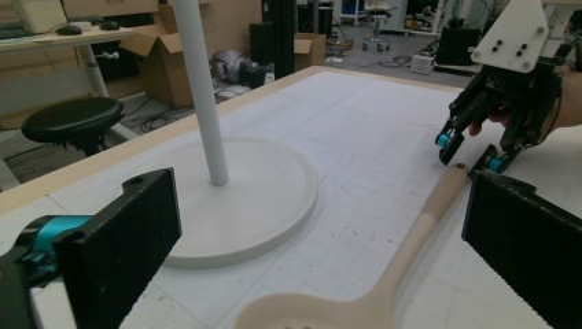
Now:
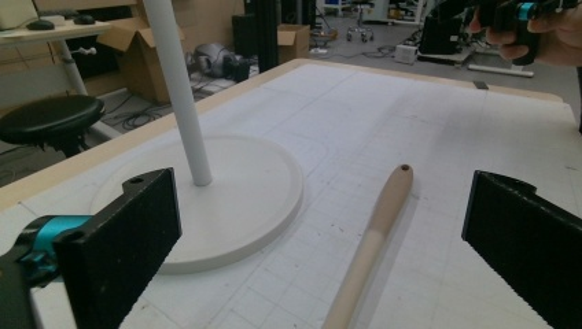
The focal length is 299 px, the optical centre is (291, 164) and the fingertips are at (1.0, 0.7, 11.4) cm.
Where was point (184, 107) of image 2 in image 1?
[205, 108]
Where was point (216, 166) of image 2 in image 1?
[232, 167]
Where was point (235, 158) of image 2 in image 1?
[251, 160]
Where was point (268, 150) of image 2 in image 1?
[283, 153]
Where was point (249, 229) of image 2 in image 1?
[263, 229]
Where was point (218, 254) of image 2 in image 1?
[233, 251]
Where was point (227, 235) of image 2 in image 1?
[241, 233]
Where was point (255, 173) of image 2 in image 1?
[271, 175]
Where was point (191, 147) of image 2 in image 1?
[210, 147]
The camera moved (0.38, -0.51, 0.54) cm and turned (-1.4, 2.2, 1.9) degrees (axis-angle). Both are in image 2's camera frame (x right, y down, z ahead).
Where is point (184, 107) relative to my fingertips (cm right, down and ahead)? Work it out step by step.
Same point in image 1: (205, 108)
Lens distortion: small
With the camera's turn undone = (205, 108) rotated by (1.4, -2.2, -1.9) degrees = (190, 103)
Disparity in x = 190 - 184 = 6 px, too small to triangulate
Depth by eye ≈ 25.9 cm
Right of the camera = (x - centre x) * depth / focal length = (184 - 291) * 25.9 / 299 = -9.3 cm
Down from the camera = (y - centre y) * depth / focal length = (107 - 164) * 25.9 / 299 = -4.9 cm
From the fingertips = (right, down, depth) - fingertips = (-9.3, -4.9, 25.9) - (1.0, 0.7, 11.4) = (-10.3, -5.6, 14.5) cm
Is that point where the fingertips would close? no
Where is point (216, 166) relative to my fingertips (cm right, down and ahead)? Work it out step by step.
Same point in image 1: (232, 167)
Lens distortion: small
With the camera's turn undone = (232, 167) rotated by (1.4, -2.2, -1.9) degrees = (220, 162)
Disparity in x = 220 - 216 = 4 px, too small to triangulate
Depth by eye ≈ 33.4 cm
Right of the camera = (x - centre x) * depth / focal length = (216 - 291) * 33.4 / 299 = -8.4 cm
Down from the camera = (y - centre y) * depth / focal length = (166 - 164) * 33.4 / 299 = 0.2 cm
From the fingertips = (right, down, depth) - fingertips = (-8.4, 0.2, 33.4) - (1.0, 0.7, 11.4) = (-9.4, -0.5, 22.0) cm
Is that point where the fingertips would close? no
